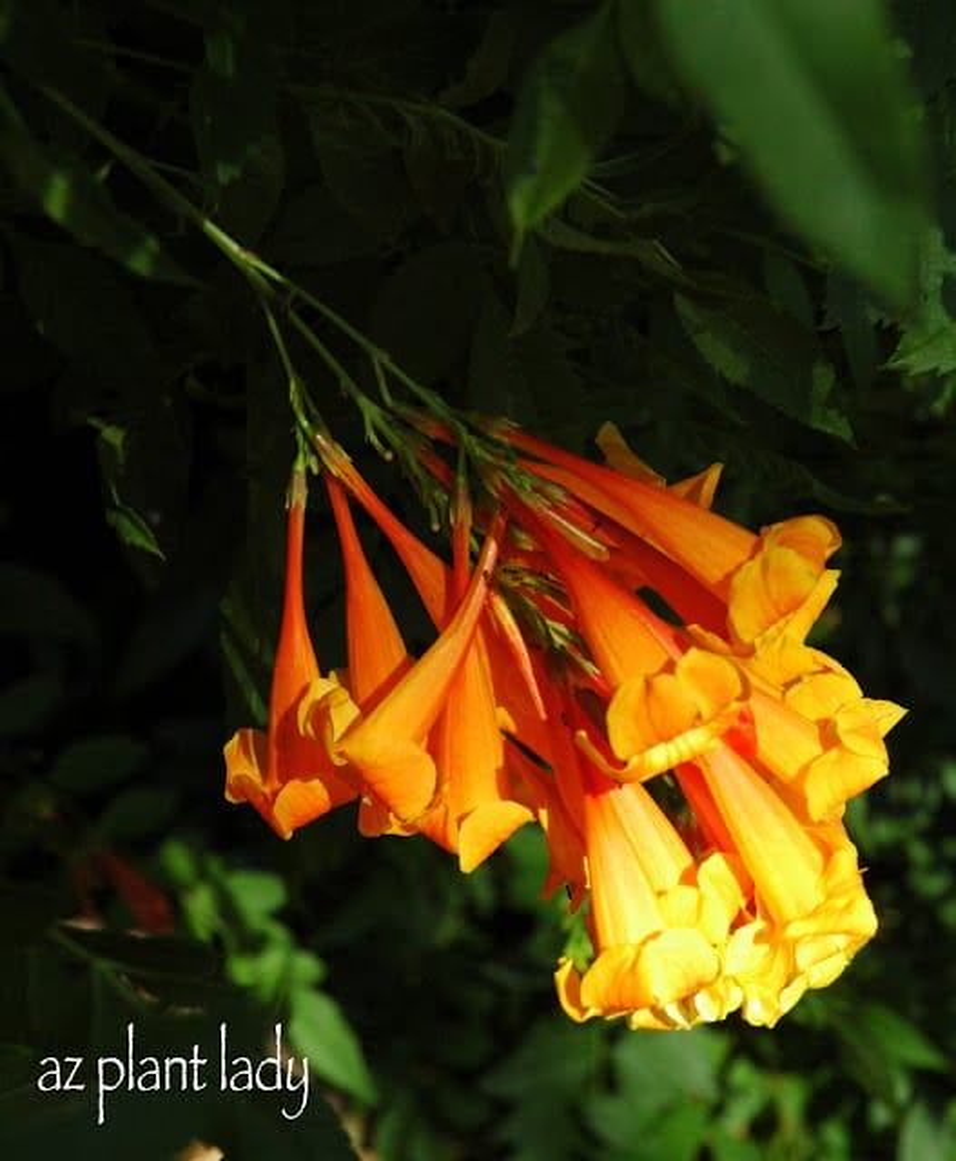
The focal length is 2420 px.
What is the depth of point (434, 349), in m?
0.38
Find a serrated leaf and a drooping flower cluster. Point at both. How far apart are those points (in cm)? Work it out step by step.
Serrated leaf: at (768, 358), depth ≈ 35.1 cm
Drooping flower cluster: at (595, 722), depth ≈ 33.3 cm
Offset across the image ≈ 5.8 cm
Depth offset = 35.1 - 33.3 = 1.8 cm
Distance = sqrt(offset across the image^2 + depth offset^2) = sqrt(5.8^2 + 1.8^2) = 6.1 cm
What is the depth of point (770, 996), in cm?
32.9
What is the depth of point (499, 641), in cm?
33.9
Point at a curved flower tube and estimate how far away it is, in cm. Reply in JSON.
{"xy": [283, 748], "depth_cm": 33.4}
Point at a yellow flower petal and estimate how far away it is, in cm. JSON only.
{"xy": [673, 713], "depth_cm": 31.0}
